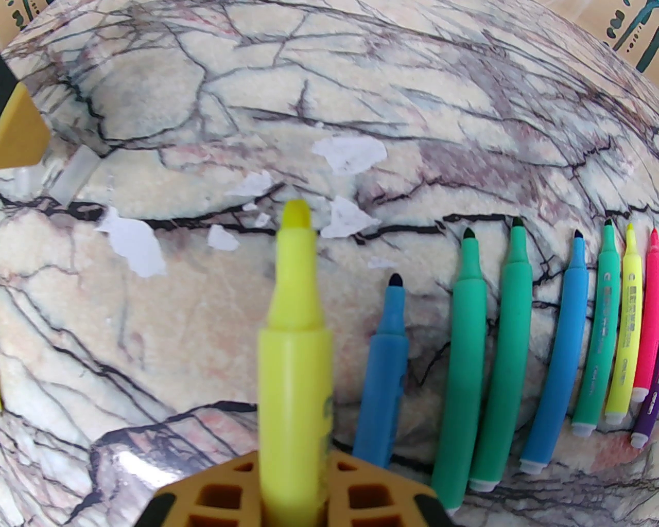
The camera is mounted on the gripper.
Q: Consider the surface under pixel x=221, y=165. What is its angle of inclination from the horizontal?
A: 0°
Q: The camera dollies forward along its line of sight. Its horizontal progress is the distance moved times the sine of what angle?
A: 19°
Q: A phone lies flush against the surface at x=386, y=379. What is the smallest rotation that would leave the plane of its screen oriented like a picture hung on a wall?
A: 70°
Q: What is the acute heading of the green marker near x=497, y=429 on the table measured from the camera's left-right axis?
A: 78°
